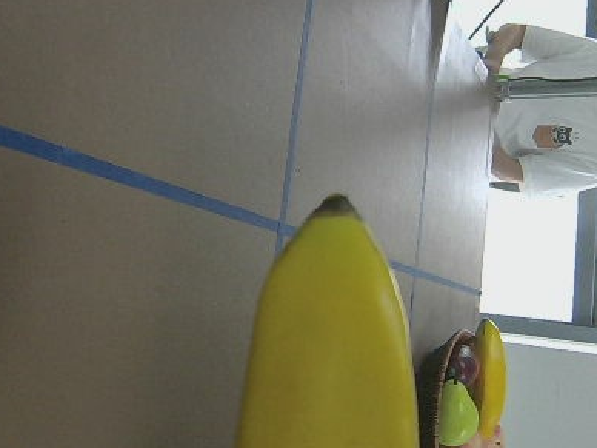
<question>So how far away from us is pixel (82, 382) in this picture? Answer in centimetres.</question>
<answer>42.3</answer>
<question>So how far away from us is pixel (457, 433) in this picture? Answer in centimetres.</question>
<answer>96.3</answer>
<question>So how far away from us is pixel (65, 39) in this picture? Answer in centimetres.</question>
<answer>39.3</answer>
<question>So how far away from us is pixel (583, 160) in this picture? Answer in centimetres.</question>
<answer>223.5</answer>
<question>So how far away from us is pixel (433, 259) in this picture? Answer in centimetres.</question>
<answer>105.7</answer>
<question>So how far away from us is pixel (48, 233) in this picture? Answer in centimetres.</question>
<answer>39.1</answer>
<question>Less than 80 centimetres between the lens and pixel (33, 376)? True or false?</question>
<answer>True.</answer>
